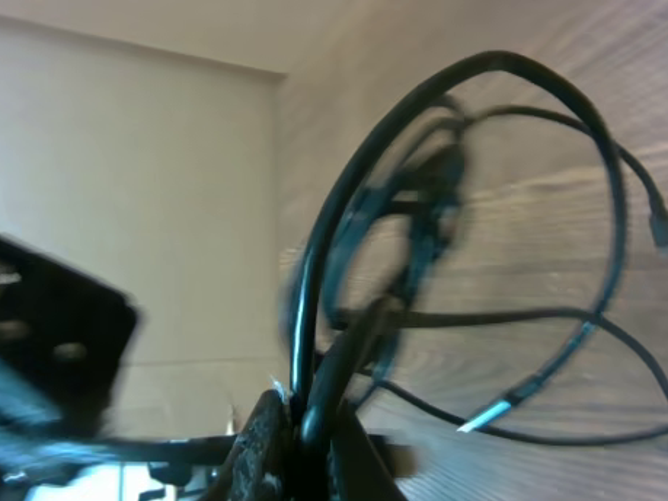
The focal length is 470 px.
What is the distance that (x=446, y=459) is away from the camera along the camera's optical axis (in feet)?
1.662

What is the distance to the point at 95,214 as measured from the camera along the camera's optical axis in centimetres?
88.0

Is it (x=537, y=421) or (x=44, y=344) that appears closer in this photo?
(x=44, y=344)

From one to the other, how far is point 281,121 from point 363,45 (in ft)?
1.219

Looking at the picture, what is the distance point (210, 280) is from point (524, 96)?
0.709 metres

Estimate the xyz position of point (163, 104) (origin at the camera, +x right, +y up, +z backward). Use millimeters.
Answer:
(-346, 297, -945)

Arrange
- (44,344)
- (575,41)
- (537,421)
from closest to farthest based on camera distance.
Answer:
1. (44,344)
2. (575,41)
3. (537,421)

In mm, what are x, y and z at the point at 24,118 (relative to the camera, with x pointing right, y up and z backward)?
(-570, 242, -844)

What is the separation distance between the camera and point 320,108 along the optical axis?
83.6 centimetres

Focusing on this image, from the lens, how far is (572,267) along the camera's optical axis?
0.376m

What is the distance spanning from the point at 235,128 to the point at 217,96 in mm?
75

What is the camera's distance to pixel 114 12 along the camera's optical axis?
2.576 ft

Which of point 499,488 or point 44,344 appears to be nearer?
point 44,344

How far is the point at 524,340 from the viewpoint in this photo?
0.417m

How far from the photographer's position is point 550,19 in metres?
0.398

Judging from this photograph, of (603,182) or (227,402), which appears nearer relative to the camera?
(603,182)

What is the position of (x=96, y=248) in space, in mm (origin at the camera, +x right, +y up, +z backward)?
(-447, 4, -876)

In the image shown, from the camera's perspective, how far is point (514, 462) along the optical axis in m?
0.423

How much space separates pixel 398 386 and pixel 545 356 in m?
0.234

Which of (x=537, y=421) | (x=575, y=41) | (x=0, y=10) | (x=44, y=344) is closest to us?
(x=44, y=344)

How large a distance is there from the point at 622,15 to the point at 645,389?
0.265 meters

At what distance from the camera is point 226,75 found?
39.38 inches

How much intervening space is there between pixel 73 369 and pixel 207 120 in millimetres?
885
